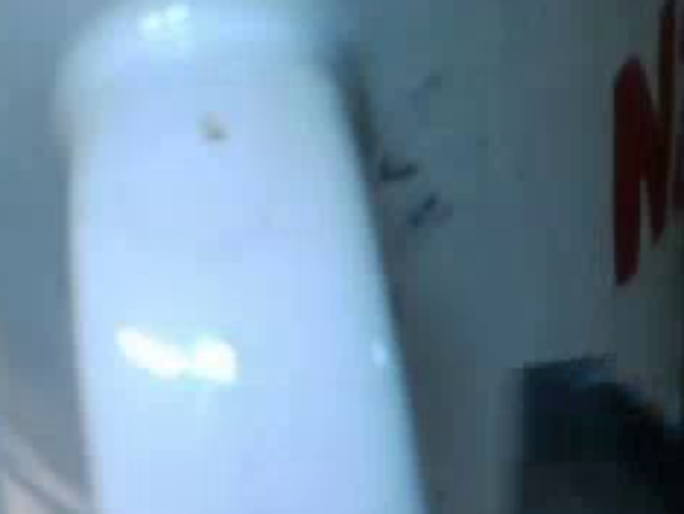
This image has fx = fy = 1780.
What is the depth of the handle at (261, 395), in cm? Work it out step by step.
Physical span: about 1.6 cm
Endpoints: (82, 423), (403, 373)
Span in the image = sqrt((403 - 82)^2 + (423 - 373)^2) = 325 px
Depth = focal length * physical span / span in the image = 1780 * 1.6 / 325 = 8.8 cm
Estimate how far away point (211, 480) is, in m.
0.087
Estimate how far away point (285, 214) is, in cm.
9.3
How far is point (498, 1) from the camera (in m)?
0.113
